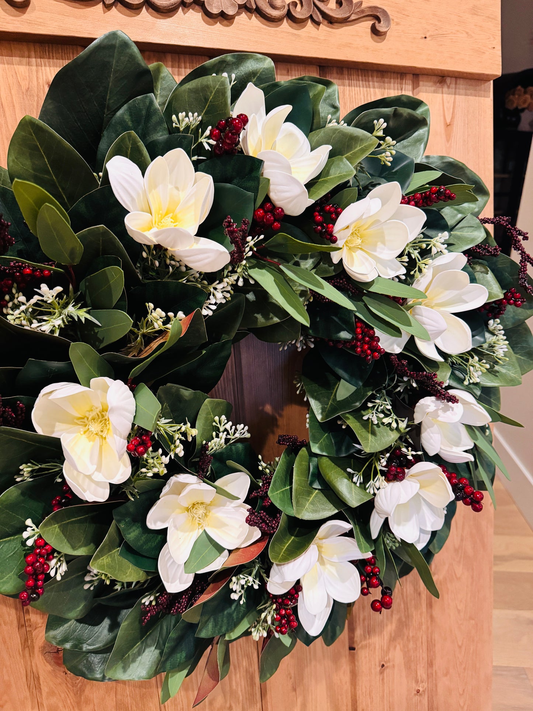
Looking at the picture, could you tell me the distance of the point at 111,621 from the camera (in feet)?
2.50

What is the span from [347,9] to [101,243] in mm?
653

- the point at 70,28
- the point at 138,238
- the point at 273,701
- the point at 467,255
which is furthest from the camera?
the point at 273,701

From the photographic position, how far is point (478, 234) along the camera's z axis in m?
0.82

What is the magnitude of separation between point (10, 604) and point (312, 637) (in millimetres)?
570

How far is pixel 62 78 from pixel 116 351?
1.23ft

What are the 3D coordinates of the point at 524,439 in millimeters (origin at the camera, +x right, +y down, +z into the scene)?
(1247, 408, 2162)

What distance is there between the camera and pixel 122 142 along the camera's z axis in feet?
1.92

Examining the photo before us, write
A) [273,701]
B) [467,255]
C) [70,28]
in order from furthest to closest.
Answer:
[273,701]
[467,255]
[70,28]

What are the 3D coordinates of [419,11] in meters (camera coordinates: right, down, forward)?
(0.29, -0.66, 0.86)

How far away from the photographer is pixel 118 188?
1.80 ft

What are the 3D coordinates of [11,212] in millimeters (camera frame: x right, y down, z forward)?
(-342, -191, 600)

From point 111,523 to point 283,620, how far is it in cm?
34

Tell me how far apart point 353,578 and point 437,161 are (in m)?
0.77

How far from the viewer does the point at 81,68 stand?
23.7 inches

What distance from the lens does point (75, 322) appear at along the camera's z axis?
609mm

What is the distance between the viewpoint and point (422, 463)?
2.36 ft

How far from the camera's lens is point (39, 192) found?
0.50 metres

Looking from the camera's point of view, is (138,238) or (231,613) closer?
(138,238)

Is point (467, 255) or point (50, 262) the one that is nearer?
point (50, 262)

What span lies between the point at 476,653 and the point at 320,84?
4.31 feet

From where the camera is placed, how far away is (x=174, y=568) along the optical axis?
67cm

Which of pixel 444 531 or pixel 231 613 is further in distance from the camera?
pixel 444 531
